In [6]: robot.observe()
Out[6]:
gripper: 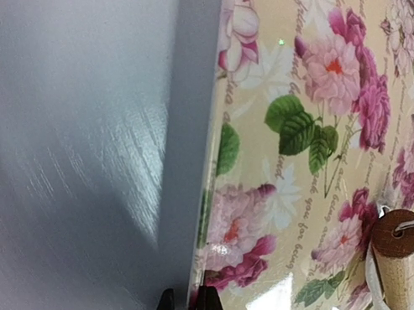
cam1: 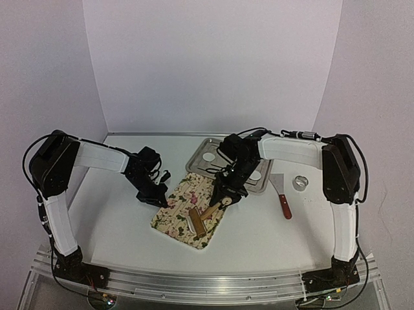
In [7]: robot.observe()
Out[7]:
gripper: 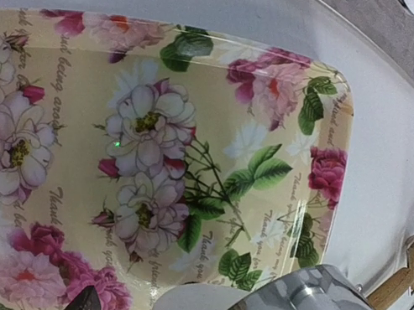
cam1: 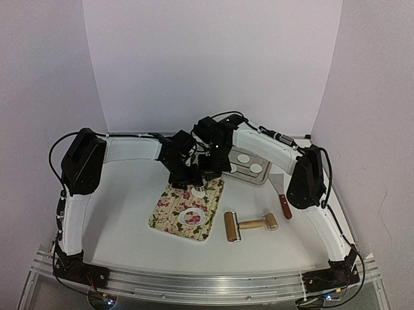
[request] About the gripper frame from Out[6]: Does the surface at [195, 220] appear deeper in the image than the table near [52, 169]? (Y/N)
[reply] Y
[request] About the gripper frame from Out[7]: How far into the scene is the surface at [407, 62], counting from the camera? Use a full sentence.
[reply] From where the picture was taken, the surface at [407, 62] is about 17.6 cm away.
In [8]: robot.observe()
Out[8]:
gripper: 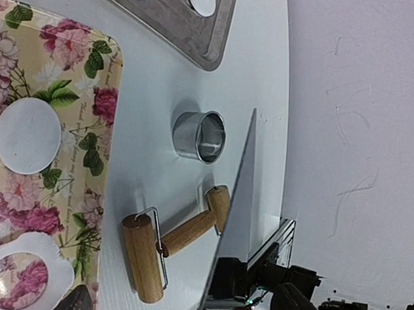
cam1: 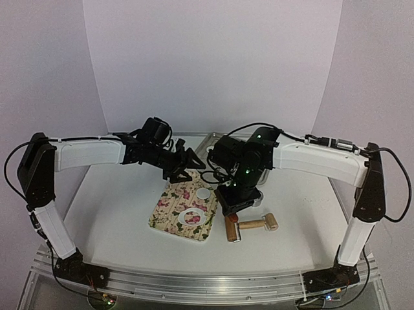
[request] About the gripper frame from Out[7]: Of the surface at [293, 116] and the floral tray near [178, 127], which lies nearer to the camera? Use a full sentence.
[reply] Comparing the surface at [293, 116] and the floral tray near [178, 127], the smaller distance from the camera belongs to the floral tray near [178, 127].
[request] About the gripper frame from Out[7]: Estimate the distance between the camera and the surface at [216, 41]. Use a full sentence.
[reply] In camera coordinates, the surface at [216, 41] has a depth of 10.2 cm.
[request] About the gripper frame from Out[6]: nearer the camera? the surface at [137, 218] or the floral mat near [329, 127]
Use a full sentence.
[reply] The nearer to the camera, of the surface at [137, 218] and the floral mat near [329, 127], is the surface at [137, 218].
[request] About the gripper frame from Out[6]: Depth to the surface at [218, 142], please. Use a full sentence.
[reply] In camera coordinates, the surface at [218, 142] has a depth of 8.8 cm.
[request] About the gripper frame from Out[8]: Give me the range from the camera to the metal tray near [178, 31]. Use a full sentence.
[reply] Measured from the camera, the metal tray near [178, 31] is 30.1 cm away.
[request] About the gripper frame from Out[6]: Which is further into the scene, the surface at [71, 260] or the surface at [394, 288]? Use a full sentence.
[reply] Between the surface at [71, 260] and the surface at [394, 288], the one lying at greater depth is the surface at [394, 288].
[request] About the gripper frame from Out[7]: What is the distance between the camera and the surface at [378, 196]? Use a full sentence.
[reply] In camera coordinates, the surface at [378, 196] has a depth of 20.4 cm.
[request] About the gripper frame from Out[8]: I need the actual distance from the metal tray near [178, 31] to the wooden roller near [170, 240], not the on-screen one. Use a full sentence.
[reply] The estimated distance from the wooden roller near [170, 240] to the metal tray near [178, 31] is 23.6 cm.
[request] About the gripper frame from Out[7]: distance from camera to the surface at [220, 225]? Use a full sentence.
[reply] The surface at [220, 225] sits 13.3 cm from the camera.
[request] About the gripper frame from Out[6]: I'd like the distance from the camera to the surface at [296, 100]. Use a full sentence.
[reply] Along the camera's viewing axis, the surface at [296, 100] is 9.8 cm out.
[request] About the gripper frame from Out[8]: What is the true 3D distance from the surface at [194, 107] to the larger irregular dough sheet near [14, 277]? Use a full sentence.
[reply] The distance of the surface at [194, 107] from the larger irregular dough sheet near [14, 277] is about 26.7 cm.
